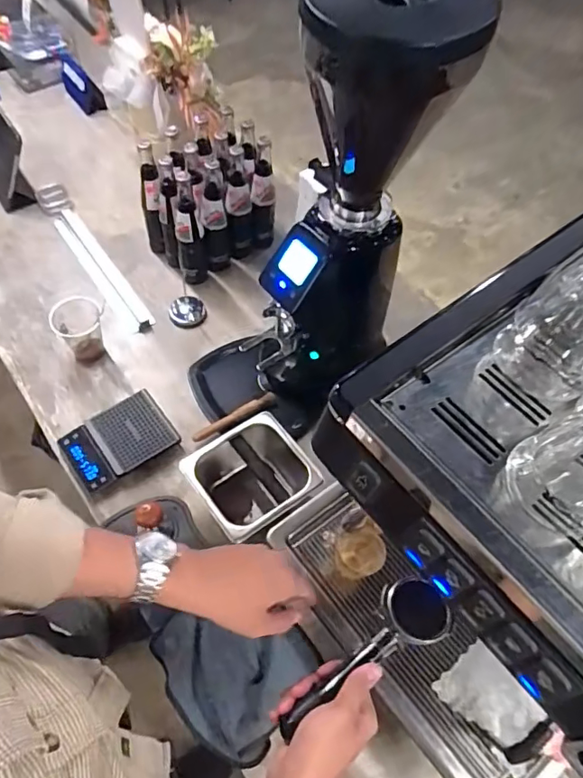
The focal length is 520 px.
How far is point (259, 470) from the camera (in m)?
0.795
